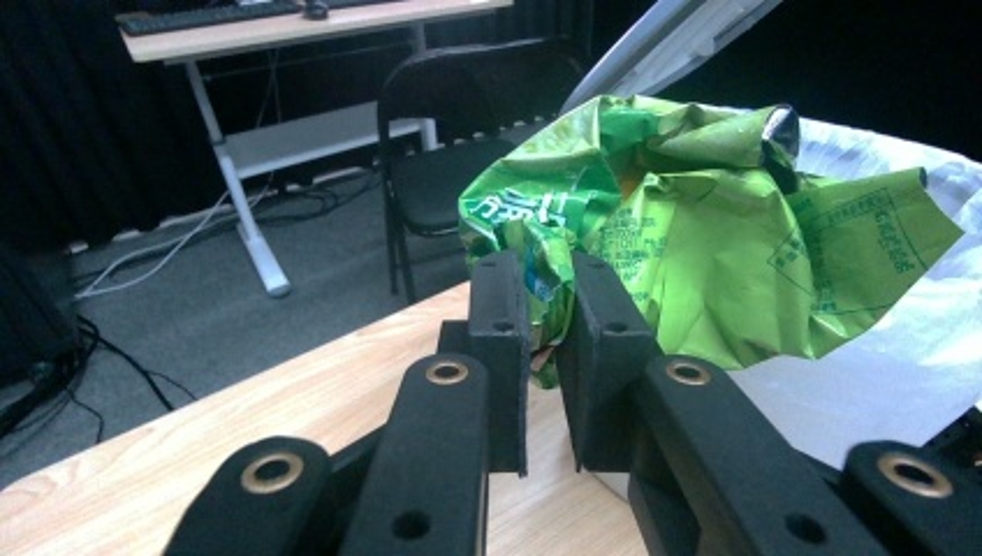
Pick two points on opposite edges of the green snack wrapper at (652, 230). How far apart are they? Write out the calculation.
Physical size: about 11.0 cm
Edges: (460, 218), (943, 250)
Size in pixels = sqrt((943 - 460)^2 + (250 - 218)^2) = 484 px
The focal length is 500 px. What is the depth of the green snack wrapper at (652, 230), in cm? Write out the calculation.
Distance from the camera = focal length * physical size / size in pixels = 500 * 11.0 / 484 = 11.4 cm
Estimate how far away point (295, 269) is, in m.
1.70
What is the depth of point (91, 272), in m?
1.70
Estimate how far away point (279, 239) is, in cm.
185.7
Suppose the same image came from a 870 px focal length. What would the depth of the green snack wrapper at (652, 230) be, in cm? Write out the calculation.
Distance from the camera = focal length * physical size / size in pixels = 870 * 11.0 / 484 = 19.8 cm
